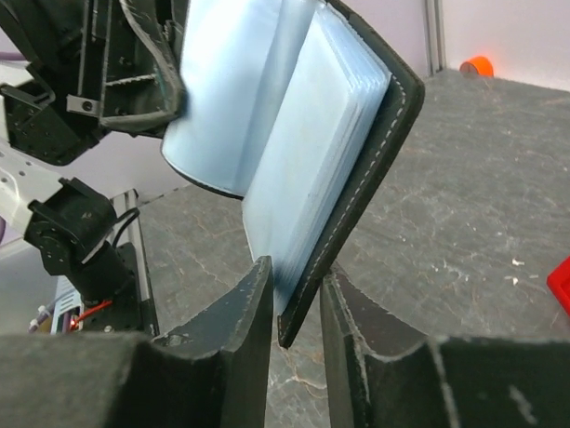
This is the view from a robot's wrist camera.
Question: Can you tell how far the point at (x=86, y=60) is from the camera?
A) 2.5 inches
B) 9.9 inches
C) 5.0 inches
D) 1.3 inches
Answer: B) 9.9 inches

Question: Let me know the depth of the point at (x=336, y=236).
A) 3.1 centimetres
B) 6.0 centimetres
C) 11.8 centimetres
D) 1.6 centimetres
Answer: C) 11.8 centimetres

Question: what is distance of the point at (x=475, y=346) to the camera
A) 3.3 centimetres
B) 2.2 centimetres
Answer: A) 3.3 centimetres

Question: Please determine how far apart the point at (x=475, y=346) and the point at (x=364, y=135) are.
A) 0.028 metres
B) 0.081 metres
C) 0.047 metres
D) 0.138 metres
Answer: B) 0.081 metres

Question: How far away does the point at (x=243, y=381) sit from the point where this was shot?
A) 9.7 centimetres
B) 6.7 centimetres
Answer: B) 6.7 centimetres

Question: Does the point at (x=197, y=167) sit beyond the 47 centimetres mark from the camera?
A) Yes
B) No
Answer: B) No

